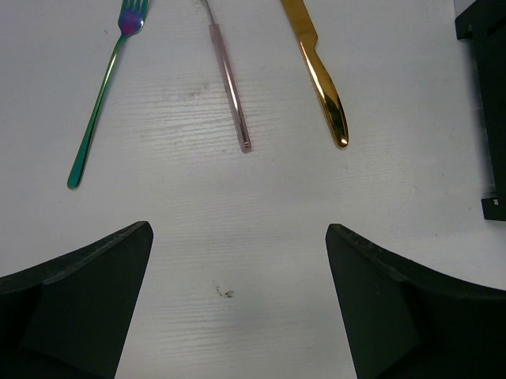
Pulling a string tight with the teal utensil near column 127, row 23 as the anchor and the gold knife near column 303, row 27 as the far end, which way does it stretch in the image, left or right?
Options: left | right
right
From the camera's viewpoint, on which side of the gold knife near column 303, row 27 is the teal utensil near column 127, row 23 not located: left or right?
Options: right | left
right
